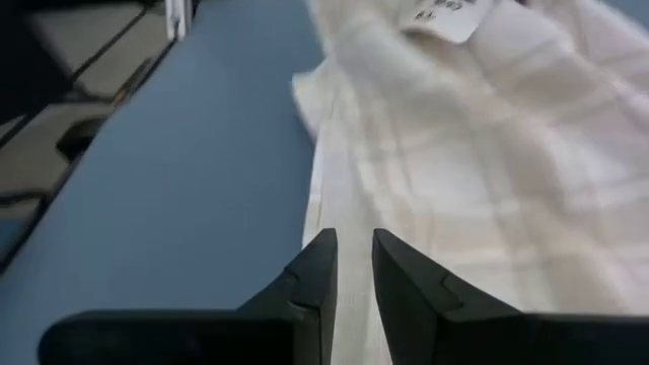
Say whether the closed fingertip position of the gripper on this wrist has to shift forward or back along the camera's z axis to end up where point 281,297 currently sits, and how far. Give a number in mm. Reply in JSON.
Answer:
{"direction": "back", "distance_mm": 48}

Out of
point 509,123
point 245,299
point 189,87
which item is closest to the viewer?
point 245,299

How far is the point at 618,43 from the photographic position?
9.09 inches

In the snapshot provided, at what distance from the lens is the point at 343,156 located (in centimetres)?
19.0

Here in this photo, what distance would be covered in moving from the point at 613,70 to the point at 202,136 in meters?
0.281

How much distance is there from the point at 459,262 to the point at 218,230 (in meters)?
0.120

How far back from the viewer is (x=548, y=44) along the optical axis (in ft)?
0.695

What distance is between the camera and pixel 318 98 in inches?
8.91

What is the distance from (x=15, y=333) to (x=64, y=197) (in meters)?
0.080

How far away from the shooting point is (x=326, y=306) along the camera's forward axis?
0.214 ft

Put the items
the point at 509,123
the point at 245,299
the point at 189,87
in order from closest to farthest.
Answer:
the point at 245,299, the point at 509,123, the point at 189,87

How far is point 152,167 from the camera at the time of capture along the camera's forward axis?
0.206 metres

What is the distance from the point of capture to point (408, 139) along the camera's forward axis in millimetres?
198

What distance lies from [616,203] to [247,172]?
7.53 inches

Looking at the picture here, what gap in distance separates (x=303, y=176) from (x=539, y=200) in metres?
0.124

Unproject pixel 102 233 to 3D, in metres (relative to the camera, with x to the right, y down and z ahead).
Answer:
(-0.121, 0.027, 0.176)

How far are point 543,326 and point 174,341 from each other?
40 mm

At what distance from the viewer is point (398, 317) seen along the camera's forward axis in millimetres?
80

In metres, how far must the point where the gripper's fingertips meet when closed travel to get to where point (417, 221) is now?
0.062

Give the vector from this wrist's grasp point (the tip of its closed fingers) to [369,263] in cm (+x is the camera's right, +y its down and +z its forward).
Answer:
(0.9, 1.7, 3.8)

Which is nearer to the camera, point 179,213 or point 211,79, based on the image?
point 179,213

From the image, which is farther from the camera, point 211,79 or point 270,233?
point 211,79

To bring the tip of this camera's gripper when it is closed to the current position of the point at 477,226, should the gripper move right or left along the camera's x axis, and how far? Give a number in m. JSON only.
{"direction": "right", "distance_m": 0.063}

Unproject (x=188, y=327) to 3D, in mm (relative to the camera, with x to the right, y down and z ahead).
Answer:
(-14, 15, 34)

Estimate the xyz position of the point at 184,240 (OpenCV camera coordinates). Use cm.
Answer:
(-7.3, 2.9, 16.9)

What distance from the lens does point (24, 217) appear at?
0.189 m

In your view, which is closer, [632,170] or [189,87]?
[632,170]
